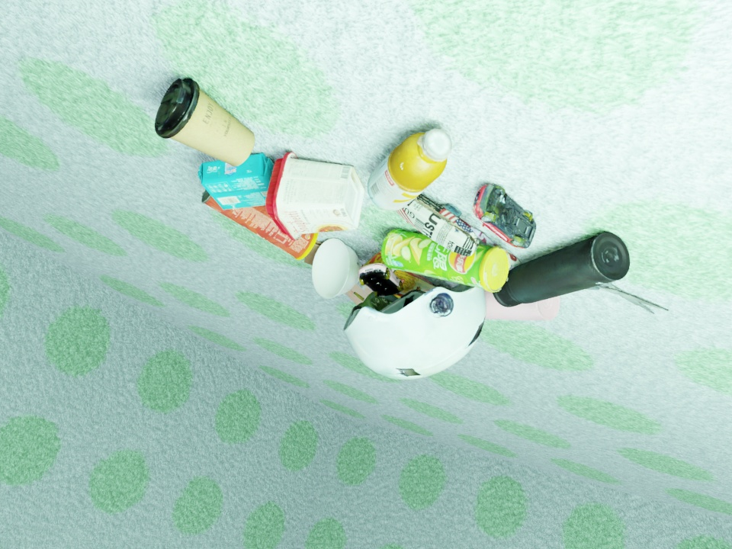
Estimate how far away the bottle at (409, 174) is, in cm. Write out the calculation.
Endpoints: (374, 203), (446, 133)
True size ≈ 13.3 cm
Size in pixels = √((446 − 374)² + (203 − 133)²) = 100 px
Focal length ≈ 700 px
Distance = focal length × true size / size in pixels = 700 × 13.3 / 100 = 93.1 cm
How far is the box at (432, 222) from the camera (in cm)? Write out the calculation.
Endpoints: (407, 203), (471, 255)
True size ≈ 12.3 cm
Size in pixels = √((471 − 407)² + (255 − 203)²) = 82 px
Distance = focal length × true size / size in pixels = 700 × 12.3 / 82 = 105.0 cm
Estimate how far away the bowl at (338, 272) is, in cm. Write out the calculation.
Endpoints: (333, 238), (333, 298)
True size ≈ 11.9 cm
Size in pixels = 298 − 238 = 60 px
Distance = focal length × true size / size in pixels = 700 × 11.9 / 60 = 138.8 cm
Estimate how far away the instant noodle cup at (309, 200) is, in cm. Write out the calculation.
Endpoints: (266, 195), (364, 195)
True size ≈ 15.1 cm
Size in pixels = 364 − 266 = 98 px
Distance = focal length × true size / size in pixels = 700 × 15.1 / 98 = 107.9 cm
